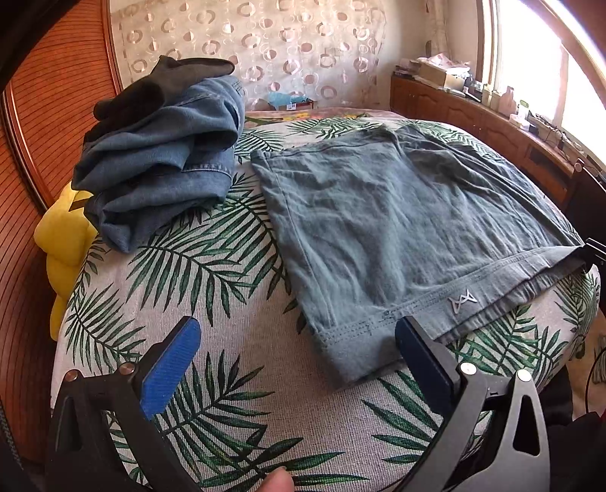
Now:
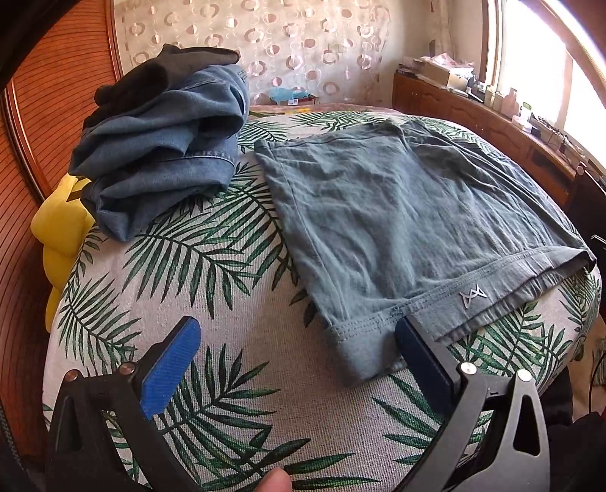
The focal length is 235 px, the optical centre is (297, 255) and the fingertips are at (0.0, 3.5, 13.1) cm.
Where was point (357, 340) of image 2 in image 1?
[342, 345]
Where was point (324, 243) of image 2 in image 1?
[316, 253]
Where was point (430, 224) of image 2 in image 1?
[421, 231]
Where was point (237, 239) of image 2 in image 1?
[234, 250]
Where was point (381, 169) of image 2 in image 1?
[373, 177]
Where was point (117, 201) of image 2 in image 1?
[118, 215]
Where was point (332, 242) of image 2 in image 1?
[324, 252]
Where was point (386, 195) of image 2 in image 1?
[378, 203]
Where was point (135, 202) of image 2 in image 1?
[135, 216]
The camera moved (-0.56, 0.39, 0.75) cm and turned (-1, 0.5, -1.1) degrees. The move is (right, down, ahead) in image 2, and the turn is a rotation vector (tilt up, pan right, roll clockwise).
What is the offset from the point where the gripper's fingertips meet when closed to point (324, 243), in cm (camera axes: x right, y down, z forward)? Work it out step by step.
Same point in image 1: (316, 253)
Lens distortion: small
Without the rotation = (316, 253) rotated by (1, -0.5, 1.1) degrees = (314, 249)
Shift in x = 314 - 324 = -10 px
Pixels from centre = 314 - 297 = 17 px
Depth = (focal length · move right - pixels from centre · move ahead) / shift = (235 · (-0.56) - 17 · 0.75) / (-10) = (-131.6 - 12.75) / (-10) = -144.35 / (-10) = 14.4 cm
Right of the camera = (x - centre x) · depth / focal length = (324 - 297) · 14.4 / 235 = 1.7 cm
Down from the camera = (y - centre y) · depth / focal length = (243 - 255) · 14.4 / 235 = -0.7 cm
From the fingertips = (right, down, depth) - fingertips = (1.7, -0.7, 14.4) - (0.0, 3.5, 13.1) = (1.7, -4.2, 1.3) cm
Between the fingers? no
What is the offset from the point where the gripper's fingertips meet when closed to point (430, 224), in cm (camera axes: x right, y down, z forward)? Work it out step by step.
Same point in image 1: (421, 231)
Lens distortion: too large to triangulate
Depth by eye ≈ 16.0 cm
Right of the camera ≈ 10.3 cm
Down from the camera ≈ -2.5 cm
From the fingertips = (right, down, depth) - fingertips = (10.3, -2.5, 16.0) - (0.0, 3.5, 13.1) = (10.3, -6.0, 2.9) cm
Between the fingers? no
